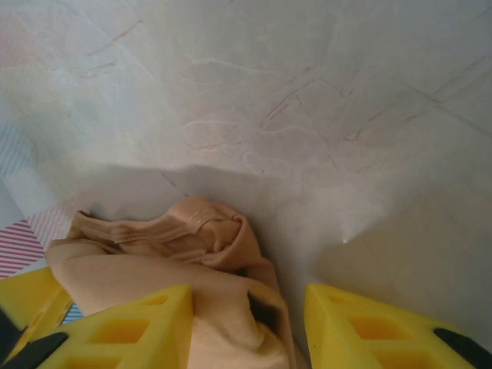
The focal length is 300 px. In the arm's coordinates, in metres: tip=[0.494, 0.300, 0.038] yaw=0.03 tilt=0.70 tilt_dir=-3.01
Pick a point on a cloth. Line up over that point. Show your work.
Cloth: pixel (202, 245)
Spot straight below the gripper: (247, 299)
Offset right in the picture ≈ -0.031 m
Offset up in the picture ≈ -0.002 m
Picture right, in the arm's axes = (cos(yaw), sin(yaw)) = (cos(0.03), sin(0.03)) = (1.000, 0.030)
Picture up, in the arm's axes = (-sin(yaw), cos(yaw)) = (-0.030, 1.000)
Move = offset right × picture right + offset up × picture up = -0.031 × (1.000, 0.030) + (-0.002) × (-0.030, 1.000) = (-0.031, -0.003) m
Target = tip + move = (0.494, 0.300) + (-0.031, -0.003) = (0.463, 0.297) m
Length of the move = √((-0.031)² + (-0.003)²) = 0.031 m
Lined up to begin with (within 0.02 m)? 0.031 ≥ 0.02, so no
